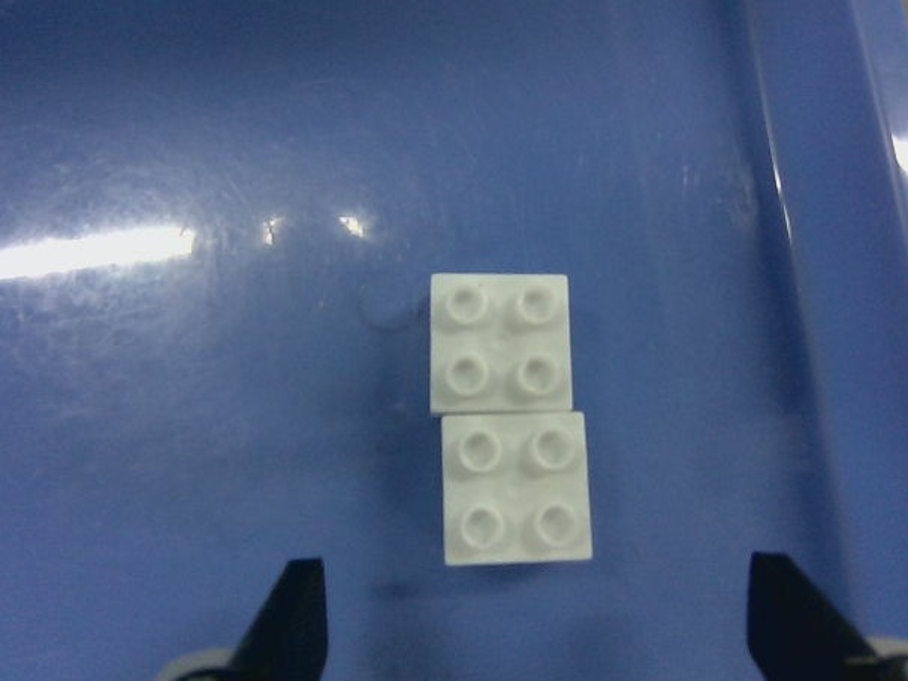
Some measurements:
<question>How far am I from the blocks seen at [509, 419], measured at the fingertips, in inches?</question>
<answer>1.5 in</answer>
